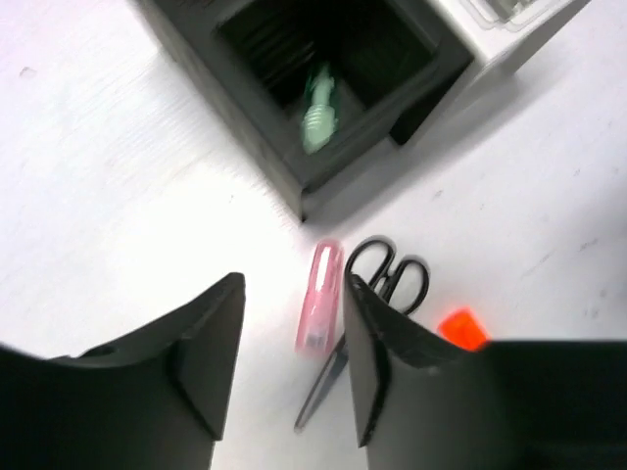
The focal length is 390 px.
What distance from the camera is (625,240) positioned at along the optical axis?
0.303 m

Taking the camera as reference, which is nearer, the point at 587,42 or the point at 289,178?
the point at 289,178

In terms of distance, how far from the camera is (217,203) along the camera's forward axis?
0.304m

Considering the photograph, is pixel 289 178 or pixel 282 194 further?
pixel 282 194

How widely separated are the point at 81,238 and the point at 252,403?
185mm

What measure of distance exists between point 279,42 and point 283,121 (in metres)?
0.078

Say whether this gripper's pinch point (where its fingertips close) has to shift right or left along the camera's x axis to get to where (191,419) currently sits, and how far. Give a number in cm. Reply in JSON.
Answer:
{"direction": "left", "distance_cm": 2.1}

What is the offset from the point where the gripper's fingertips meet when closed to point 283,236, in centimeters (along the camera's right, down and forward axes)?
(-1.2, -1.9, 15.3)

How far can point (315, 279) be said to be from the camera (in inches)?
11.74

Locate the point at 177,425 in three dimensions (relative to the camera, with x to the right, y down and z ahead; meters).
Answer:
(-0.027, 0.039, 0.079)

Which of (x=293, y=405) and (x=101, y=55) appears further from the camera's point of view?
(x=101, y=55)

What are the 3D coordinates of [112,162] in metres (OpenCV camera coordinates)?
(-0.155, -0.062, 0.306)

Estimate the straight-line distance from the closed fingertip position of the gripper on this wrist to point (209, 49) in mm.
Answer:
117

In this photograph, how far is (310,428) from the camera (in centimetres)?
28.9

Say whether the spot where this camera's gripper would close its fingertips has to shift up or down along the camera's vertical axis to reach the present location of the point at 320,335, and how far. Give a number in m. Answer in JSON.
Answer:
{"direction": "down", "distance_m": 0.054}

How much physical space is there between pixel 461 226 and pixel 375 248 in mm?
71

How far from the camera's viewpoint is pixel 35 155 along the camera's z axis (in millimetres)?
307

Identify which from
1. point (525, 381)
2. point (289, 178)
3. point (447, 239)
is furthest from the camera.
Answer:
point (447, 239)

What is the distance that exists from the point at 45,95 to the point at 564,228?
434 mm

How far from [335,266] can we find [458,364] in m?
0.251

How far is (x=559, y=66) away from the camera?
31.5cm

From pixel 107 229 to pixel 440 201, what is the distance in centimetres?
26.5

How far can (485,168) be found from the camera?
30.8cm

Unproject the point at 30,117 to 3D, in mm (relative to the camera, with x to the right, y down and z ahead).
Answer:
(-224, -98, 309)

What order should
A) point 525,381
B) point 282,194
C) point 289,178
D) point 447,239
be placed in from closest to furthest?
1. point 525,381
2. point 289,178
3. point 282,194
4. point 447,239

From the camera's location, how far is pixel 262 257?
30.1cm

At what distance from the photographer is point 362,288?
124 millimetres
